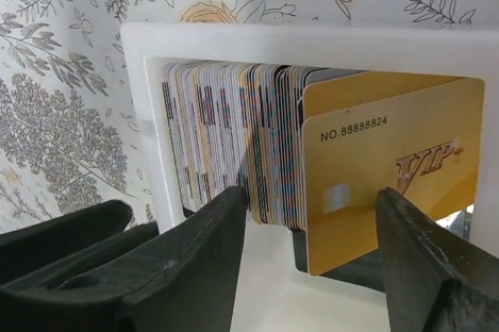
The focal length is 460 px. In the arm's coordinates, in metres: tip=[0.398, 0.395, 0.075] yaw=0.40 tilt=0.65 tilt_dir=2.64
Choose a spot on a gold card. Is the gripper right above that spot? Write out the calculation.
Gold card: at (400, 153)
Where the gripper would land: (310, 193)
Error right in the image ≈ 0.026 m
Error up in the image ≈ 0.014 m
Image right, in the arm's axes = (cos(yaw), sin(yaw)) = (cos(0.40), sin(0.40)) = (0.921, 0.389)
Image up, in the arm's axes = (-sin(yaw), cos(yaw)) = (-0.389, 0.921)
Move = error right × image right + error up × image up = 0.026 × (0.921, 0.389) + 0.014 × (-0.389, 0.921) = (0.018, 0.023) m
New position = tip + move = (0.398, 0.395) + (0.018, 0.023) = (0.416, 0.418) m
Distance to move = √(0.018² + 0.023²) = 0.029 m
Lined up (within 0.02 m)? 0.029 ≥ 0.02, so no
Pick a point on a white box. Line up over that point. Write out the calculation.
White box: at (326, 42)
Where the gripper would land: (310, 193)
Error right in the image ≈ 0.010 m
Error up in the image ≈ 0.052 m
Image right, in the arm's axes = (cos(yaw), sin(yaw)) = (cos(0.40), sin(0.40)) = (0.921, 0.389)
Image up, in the arm's axes = (-sin(yaw), cos(yaw)) = (-0.389, 0.921)
Move = error right × image right + error up × image up = 0.010 × (0.921, 0.389) + 0.052 × (-0.389, 0.921) = (-0.011, 0.052) m
New position = tip + move = (0.398, 0.395) + (-0.011, 0.052) = (0.387, 0.447) m
Distance to move = √((-0.011)² + 0.052²) = 0.053 m
Lined up before moving (within 0.02 m)? 0.053 ≥ 0.02, so no
